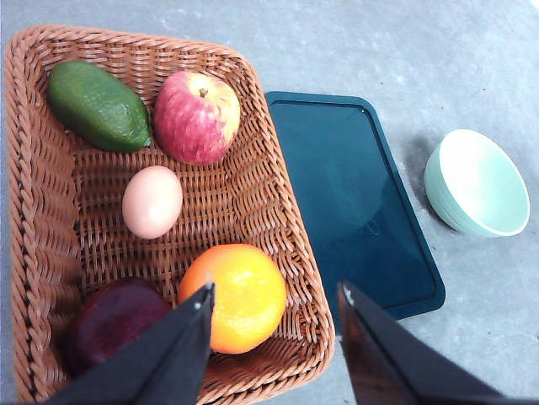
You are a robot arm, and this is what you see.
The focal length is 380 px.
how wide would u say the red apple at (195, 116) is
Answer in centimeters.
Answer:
6.8
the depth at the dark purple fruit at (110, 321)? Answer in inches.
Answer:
8.9
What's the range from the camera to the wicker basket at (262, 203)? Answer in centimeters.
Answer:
33.5
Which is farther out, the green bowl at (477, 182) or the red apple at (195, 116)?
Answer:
green bowl
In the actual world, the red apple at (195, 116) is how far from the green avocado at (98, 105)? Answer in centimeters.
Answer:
7.2
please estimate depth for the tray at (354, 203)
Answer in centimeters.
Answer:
43.0
